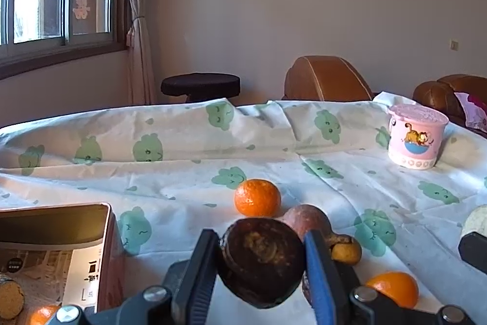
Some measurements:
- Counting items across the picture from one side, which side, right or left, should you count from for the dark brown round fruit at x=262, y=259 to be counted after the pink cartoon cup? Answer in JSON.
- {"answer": "right"}
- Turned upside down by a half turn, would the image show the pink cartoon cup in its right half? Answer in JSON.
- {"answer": "no"}
